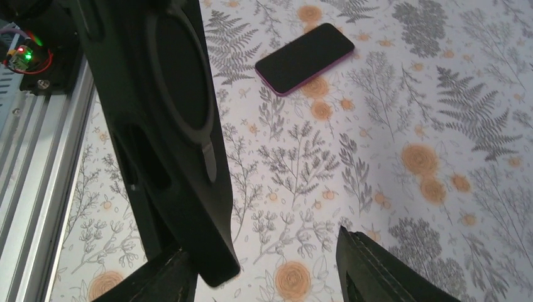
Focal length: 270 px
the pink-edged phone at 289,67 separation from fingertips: 0.342 metres
